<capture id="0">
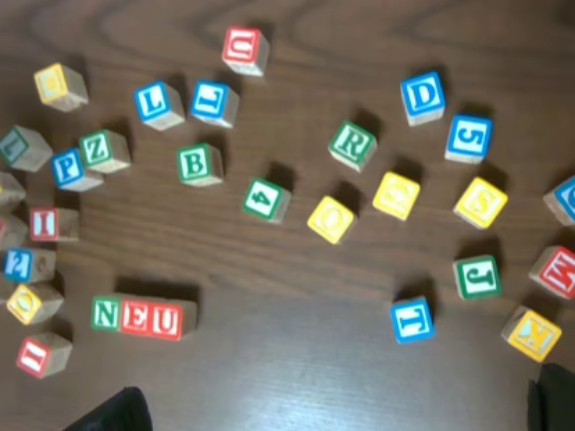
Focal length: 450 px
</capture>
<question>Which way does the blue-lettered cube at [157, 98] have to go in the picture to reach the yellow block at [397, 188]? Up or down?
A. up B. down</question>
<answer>B.</answer>
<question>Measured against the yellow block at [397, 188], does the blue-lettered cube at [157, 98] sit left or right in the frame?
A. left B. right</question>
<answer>A.</answer>
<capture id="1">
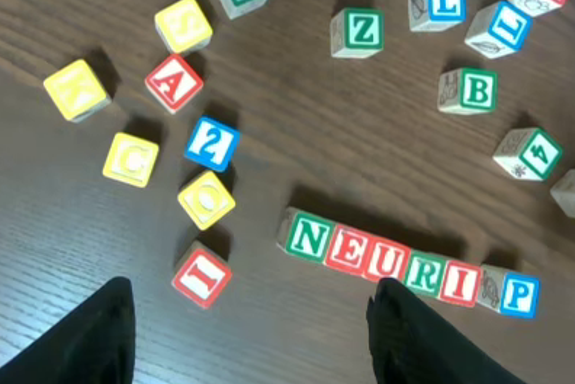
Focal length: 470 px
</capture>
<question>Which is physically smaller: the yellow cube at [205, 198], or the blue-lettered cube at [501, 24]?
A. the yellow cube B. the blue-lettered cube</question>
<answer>A.</answer>
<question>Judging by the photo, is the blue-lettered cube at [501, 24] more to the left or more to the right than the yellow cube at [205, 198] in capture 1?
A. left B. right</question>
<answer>B.</answer>
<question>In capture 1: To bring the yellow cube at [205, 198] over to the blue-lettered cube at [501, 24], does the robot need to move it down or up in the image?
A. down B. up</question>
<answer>B.</answer>
